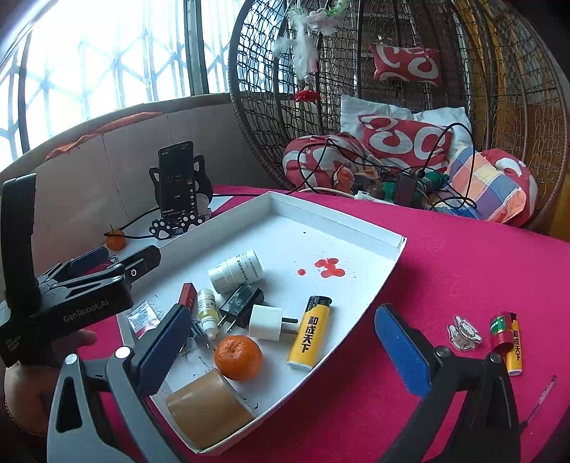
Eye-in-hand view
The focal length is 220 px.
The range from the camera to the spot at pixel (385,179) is 621 mm.
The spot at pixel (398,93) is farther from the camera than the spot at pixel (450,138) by 151 mm.
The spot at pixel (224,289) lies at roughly 236 mm from the camera.
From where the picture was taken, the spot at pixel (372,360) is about 165 mm away.
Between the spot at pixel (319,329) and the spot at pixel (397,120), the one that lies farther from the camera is the spot at pixel (397,120).
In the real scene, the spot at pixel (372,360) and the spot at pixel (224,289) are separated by 171 mm, point to point.
